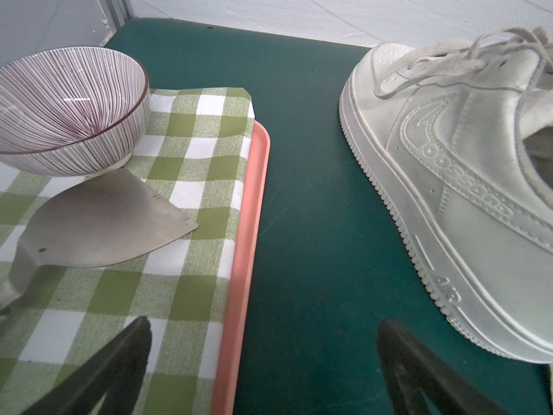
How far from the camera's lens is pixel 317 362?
13.5 cm

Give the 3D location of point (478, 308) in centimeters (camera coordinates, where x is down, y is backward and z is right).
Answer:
(5.2, -13.4, 11.2)

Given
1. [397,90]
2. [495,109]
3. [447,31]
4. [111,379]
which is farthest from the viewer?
[447,31]

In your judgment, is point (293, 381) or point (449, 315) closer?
point (293, 381)

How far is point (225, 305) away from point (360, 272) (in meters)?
0.09

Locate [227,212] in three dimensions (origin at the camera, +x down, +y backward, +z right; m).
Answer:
(0.003, -0.162, -0.034)

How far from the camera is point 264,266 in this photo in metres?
0.16

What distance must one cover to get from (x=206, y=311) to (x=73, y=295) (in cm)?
7.9

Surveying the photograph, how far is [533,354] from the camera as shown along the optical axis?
0.13 meters

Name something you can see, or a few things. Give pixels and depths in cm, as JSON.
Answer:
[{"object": "white shoe", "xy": [469, 201], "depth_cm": 12.5}, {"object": "striped bowl", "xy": [52, 108], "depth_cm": 17.5}, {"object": "green checked cloth", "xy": [188, 162], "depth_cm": 18.9}, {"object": "pink tray", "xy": [246, 230], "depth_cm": 16.6}, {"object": "metal spatula", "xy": [99, 223], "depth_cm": 14.1}]

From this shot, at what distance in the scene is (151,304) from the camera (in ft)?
0.43

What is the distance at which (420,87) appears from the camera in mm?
165

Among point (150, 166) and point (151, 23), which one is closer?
point (150, 166)

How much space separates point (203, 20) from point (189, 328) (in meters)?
0.41

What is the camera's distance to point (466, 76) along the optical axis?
13.4 centimetres

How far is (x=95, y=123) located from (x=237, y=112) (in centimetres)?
12.1

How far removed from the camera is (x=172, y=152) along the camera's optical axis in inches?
7.65

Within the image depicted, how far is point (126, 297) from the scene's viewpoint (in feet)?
0.43
